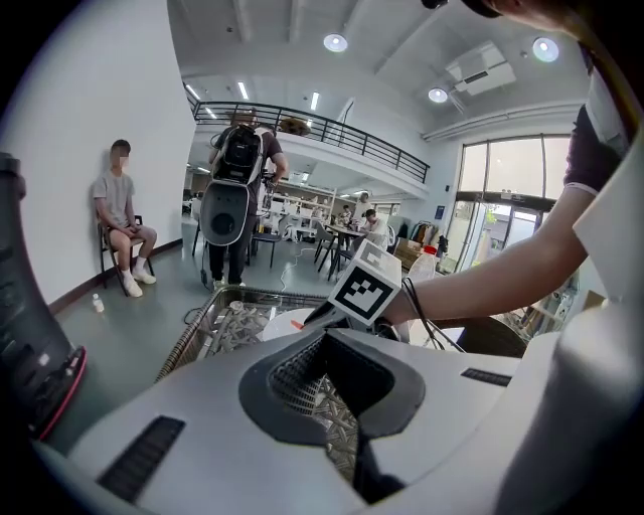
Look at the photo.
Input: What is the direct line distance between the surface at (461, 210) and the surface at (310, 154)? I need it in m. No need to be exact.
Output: 4.34 m
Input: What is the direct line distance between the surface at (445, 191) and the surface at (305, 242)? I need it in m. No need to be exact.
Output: 4.37 m
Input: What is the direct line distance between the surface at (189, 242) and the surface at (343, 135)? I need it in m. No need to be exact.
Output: 4.54 m
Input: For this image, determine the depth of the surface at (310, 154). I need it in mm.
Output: 3328 mm
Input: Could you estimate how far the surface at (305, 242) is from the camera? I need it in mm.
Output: 4004 mm
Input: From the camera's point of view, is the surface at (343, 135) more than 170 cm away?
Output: yes
